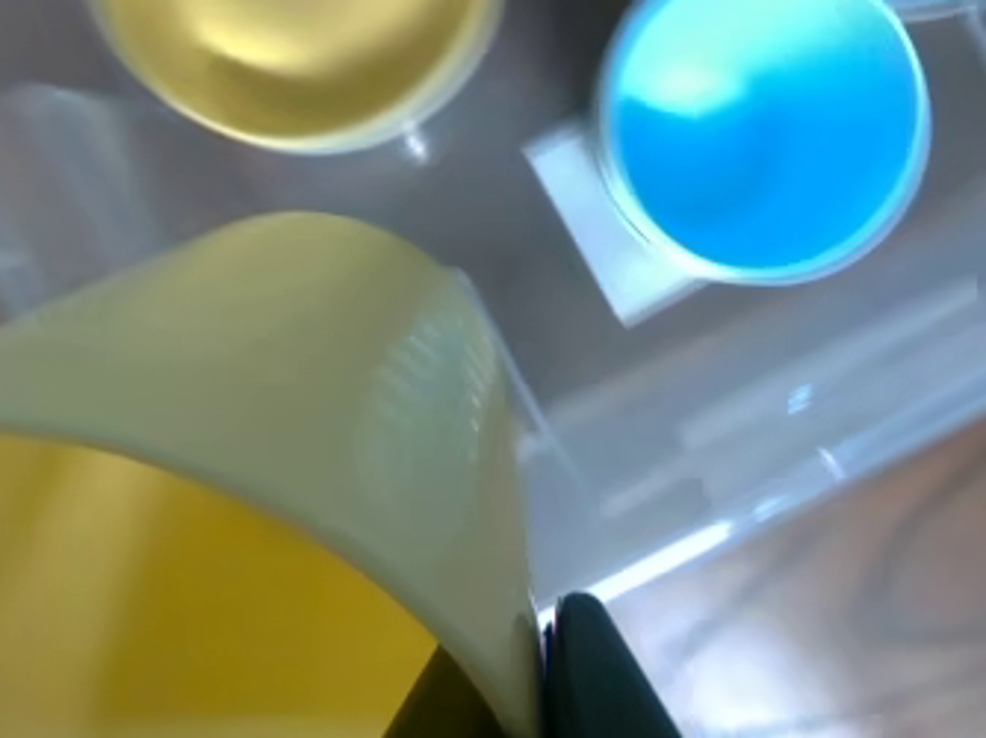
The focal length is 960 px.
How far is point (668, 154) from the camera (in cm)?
31.6
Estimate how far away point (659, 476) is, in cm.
35.8
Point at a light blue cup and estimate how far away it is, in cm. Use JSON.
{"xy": [763, 104], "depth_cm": 30.3}
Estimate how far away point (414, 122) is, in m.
0.350
